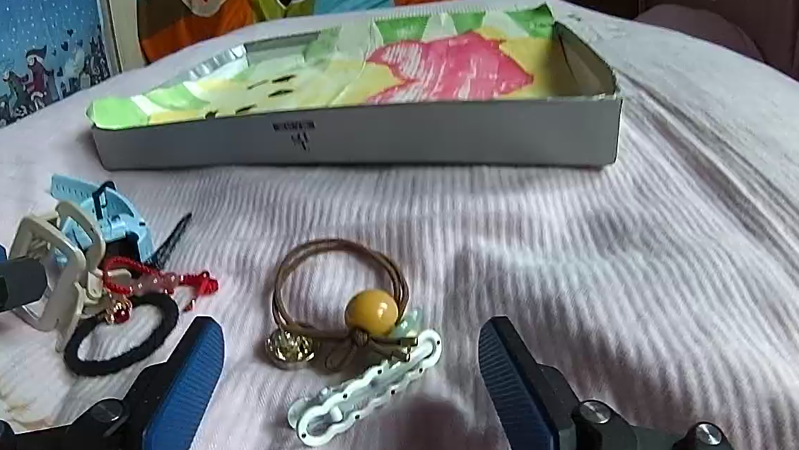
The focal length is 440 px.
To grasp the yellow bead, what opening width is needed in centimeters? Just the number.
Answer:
1.7
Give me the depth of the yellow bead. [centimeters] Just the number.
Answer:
14.1
